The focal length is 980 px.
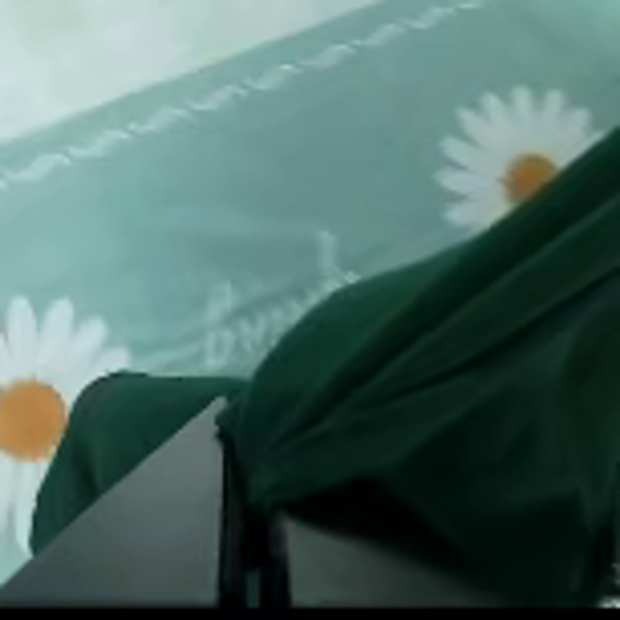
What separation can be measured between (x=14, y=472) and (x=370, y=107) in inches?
10.78

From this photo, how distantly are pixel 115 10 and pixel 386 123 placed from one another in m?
0.162

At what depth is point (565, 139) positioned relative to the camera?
0.575 m

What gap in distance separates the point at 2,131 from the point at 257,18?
0.154 meters

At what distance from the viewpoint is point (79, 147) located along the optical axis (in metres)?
0.501

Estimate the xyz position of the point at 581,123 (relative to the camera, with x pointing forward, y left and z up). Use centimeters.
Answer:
(57.9, -16.0, 11.0)

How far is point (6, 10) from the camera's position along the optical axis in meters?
0.500

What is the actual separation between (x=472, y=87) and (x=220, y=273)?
186 millimetres

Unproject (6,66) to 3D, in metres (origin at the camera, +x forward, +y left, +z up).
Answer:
(0.496, 0.158, 0.127)

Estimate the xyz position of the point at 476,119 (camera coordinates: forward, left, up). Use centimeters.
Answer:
(56.2, -9.6, 11.0)

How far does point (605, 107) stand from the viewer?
23.01 inches

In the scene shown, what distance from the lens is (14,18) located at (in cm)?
50.1

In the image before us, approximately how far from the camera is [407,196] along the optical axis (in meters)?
0.545

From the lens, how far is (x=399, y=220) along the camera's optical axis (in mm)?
542

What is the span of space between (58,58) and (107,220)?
0.091 metres

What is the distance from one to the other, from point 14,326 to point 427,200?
0.769 ft

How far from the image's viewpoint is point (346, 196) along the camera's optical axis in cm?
53.6

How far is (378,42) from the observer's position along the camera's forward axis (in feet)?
1.816
